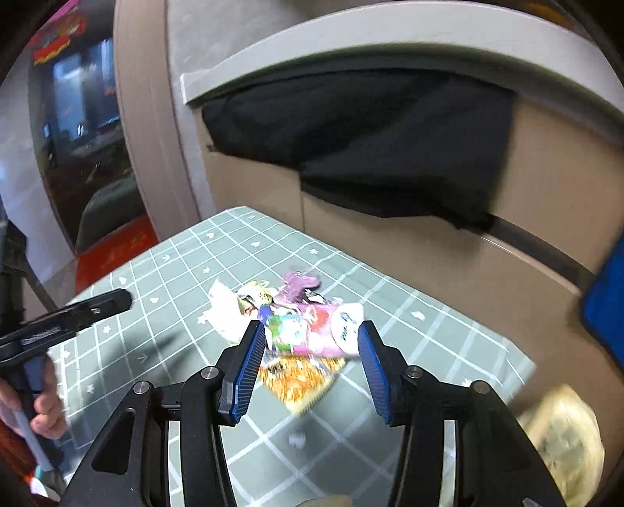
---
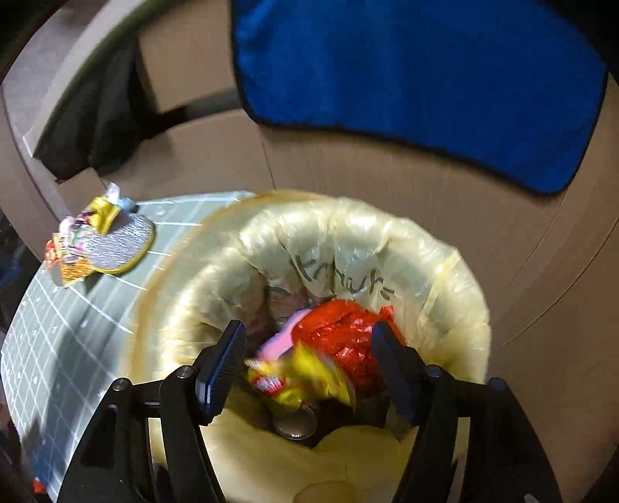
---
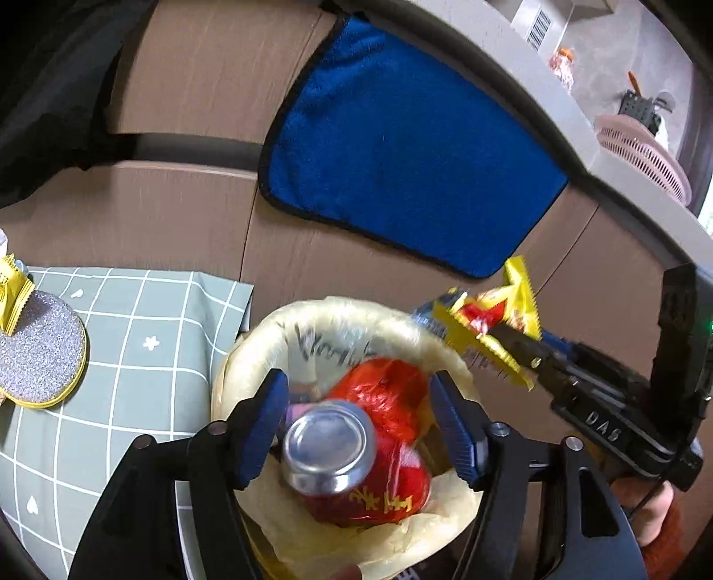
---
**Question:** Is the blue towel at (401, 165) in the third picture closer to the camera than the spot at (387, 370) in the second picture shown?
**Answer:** no

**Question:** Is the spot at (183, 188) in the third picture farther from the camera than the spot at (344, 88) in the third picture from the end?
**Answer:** no

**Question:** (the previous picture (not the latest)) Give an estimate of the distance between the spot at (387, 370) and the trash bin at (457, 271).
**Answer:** 0.104 m

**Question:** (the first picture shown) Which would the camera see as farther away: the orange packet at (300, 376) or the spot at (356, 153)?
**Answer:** the spot at (356, 153)

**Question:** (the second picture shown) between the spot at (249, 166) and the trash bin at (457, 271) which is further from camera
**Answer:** the spot at (249, 166)

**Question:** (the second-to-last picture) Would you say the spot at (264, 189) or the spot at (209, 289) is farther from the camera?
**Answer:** the spot at (264, 189)

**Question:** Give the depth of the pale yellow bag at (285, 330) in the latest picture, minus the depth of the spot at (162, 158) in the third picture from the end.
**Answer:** -0.387 m

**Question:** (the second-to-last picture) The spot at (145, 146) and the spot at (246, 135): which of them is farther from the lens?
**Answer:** the spot at (145, 146)

